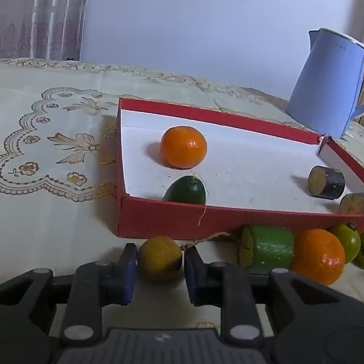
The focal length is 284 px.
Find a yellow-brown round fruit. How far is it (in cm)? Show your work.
Pixel: (161, 258)
Endpoints: (160, 236), (160, 281)
Apparent size = 281 - 236 = 45 px
Real size ≈ 2.4 cm
Distance from the camera = focal length · real size / apparent size = 284 · 2.4 / 45 = 15.1 cm
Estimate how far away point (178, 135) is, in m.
0.254
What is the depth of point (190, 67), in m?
1.142
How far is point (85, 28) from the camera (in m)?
1.153
